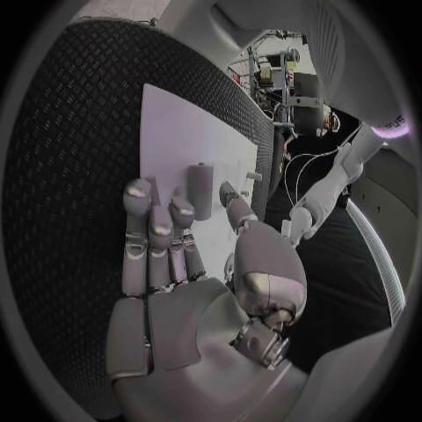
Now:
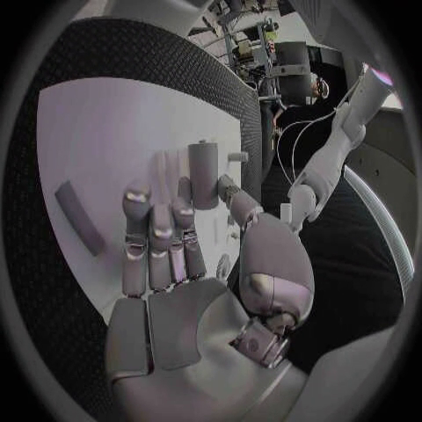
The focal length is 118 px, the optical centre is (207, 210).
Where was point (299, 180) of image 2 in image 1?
[299, 203]
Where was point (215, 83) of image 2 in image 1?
[244, 115]
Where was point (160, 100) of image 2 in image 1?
[212, 126]
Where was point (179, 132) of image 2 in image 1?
[220, 151]
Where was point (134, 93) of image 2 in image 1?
[200, 117]
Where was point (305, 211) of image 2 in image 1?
[302, 229]
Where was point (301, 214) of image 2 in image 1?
[299, 231]
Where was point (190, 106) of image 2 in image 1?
[228, 133]
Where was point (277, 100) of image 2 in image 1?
[289, 128]
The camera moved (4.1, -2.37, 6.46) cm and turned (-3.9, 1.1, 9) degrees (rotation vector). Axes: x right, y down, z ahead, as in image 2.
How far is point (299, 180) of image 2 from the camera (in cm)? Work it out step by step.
Same point in image 1: (299, 203)
Lens distortion: too large to triangulate
Depth by eye: about 31.9 cm
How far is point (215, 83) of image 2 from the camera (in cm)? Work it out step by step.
Same point in image 1: (244, 115)
Lens distortion: too large to triangulate
Depth by eye: about 18.8 cm
